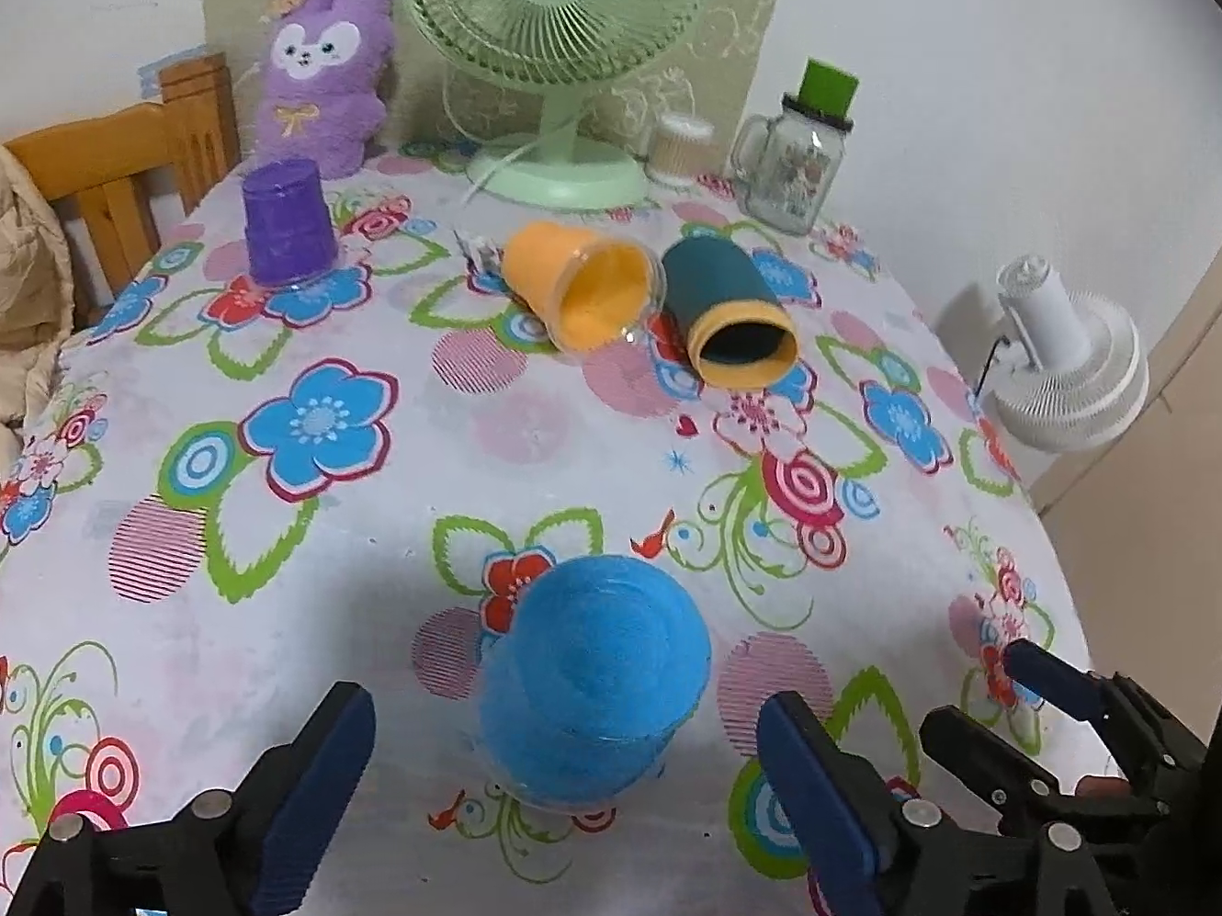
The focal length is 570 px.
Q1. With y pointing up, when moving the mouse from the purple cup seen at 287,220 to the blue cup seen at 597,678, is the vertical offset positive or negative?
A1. negative

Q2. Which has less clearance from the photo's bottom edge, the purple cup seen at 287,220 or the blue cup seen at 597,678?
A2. the blue cup

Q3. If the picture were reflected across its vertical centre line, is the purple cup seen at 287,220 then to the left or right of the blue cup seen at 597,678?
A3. right

